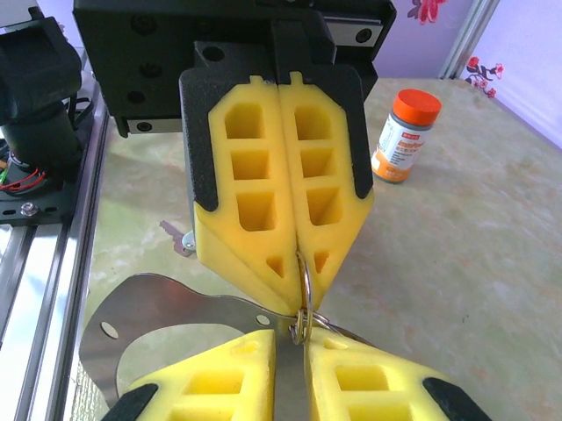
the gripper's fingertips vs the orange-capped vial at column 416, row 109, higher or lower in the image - Lower.
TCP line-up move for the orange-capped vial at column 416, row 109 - Right 14 centimeters, then up 2 centimeters.
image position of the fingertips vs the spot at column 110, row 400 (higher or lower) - Higher.
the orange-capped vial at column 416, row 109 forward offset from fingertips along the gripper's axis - 32 centimeters.
